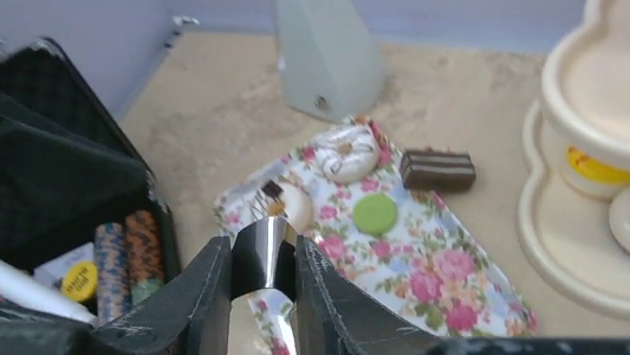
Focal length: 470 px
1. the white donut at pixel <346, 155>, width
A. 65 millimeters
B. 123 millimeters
A
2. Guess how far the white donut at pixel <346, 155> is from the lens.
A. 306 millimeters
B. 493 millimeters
B
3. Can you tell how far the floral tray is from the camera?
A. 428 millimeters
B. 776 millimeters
A
